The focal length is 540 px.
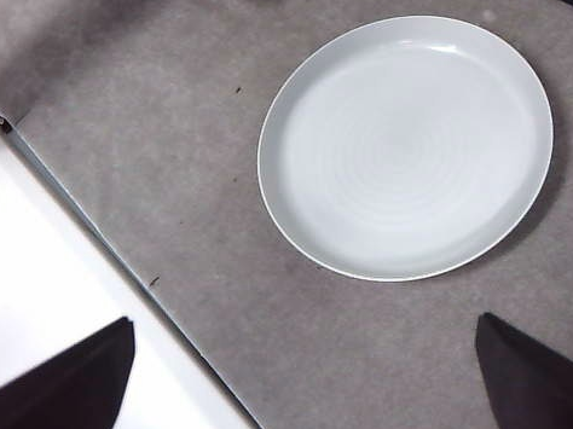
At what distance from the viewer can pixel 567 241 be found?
0.30m

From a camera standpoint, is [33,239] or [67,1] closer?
[33,239]

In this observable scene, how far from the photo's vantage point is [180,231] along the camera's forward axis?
0.40 metres

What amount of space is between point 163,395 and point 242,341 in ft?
0.21

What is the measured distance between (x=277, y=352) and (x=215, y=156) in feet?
0.51

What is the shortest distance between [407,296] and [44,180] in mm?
324

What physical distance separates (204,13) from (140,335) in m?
0.27

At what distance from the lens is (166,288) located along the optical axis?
1.270 feet

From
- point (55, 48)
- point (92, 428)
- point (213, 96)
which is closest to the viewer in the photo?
point (92, 428)

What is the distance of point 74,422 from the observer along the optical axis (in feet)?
0.32

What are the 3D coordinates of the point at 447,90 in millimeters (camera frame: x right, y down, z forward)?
(107, -82, 356)

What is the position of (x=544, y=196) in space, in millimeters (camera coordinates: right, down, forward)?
(151, -11, 316)

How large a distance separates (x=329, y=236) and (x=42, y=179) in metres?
0.27

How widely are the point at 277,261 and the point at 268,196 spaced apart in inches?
1.73

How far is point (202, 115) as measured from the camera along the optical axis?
429 mm

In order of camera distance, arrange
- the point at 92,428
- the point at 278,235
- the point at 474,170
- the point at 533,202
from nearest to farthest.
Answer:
the point at 92,428, the point at 533,202, the point at 474,170, the point at 278,235

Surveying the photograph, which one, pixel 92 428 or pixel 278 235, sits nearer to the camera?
pixel 92 428

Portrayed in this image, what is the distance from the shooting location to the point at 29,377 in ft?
0.31

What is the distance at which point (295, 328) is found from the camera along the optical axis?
13.55 inches

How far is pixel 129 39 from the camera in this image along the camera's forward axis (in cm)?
48.7

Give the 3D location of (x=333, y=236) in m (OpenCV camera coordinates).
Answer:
(0.030, 0.014, 0.351)

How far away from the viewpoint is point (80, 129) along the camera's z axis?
470 mm

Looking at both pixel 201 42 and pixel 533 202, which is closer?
pixel 533 202
